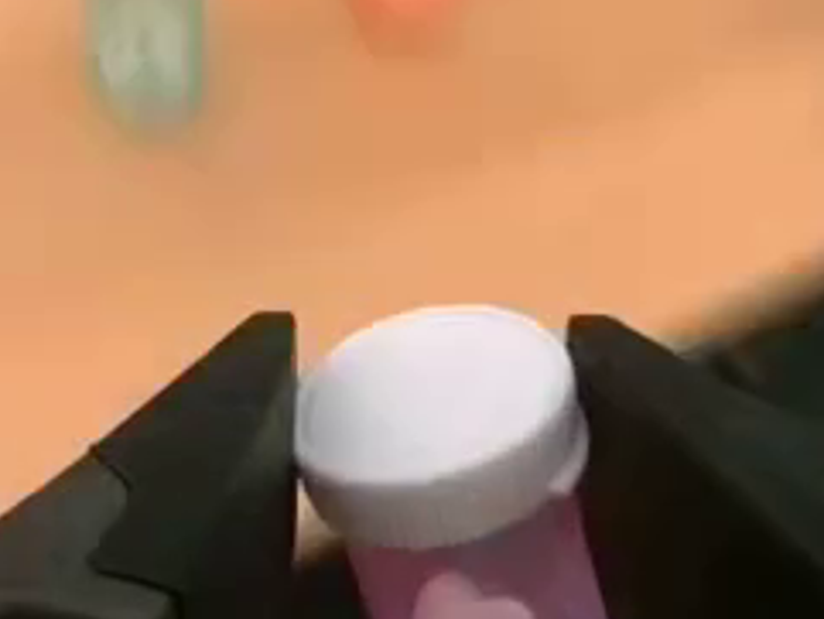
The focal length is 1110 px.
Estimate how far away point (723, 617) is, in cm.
7.3
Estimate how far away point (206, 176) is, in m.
0.23
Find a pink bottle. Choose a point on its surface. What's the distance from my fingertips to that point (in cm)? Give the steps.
Where the fingertips would meet: at (429, 382), depth ~ 11.0 cm
Pink bottle: at (442, 446), depth ~ 9.1 cm
Forward = object depth - fingertip depth = 9.1 - 11.0 = -1.9 cm
Right of the fingertips ~ -0.1 cm
Down from the fingertips ~ 0.2 cm
Total distance = sqrt(forward**2 + right**2 + down**2) = sqrt((-1.9)**2 + (-0.1)**2 + 0.2**2) = 1.9 cm
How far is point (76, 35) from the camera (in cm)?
24.0
